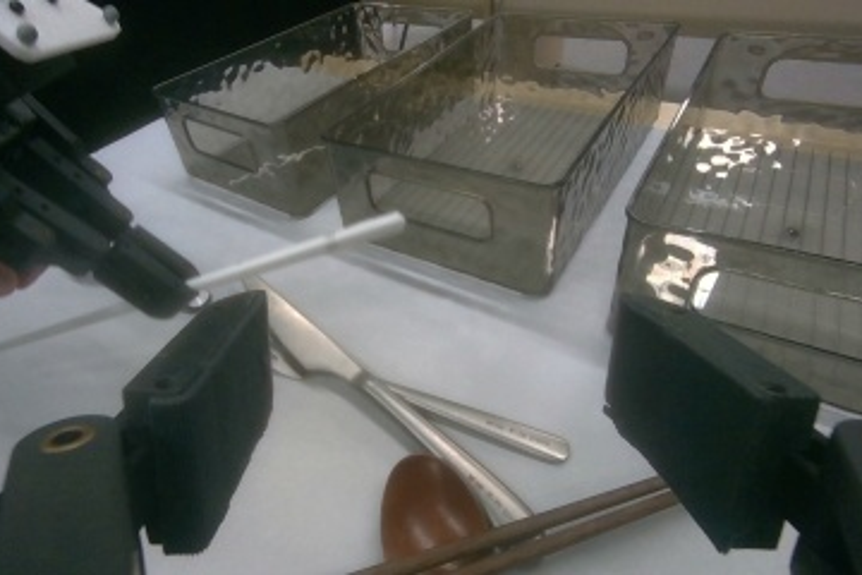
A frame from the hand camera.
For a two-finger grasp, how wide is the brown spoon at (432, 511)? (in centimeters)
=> Around 3.6 centimeters, I'd say.
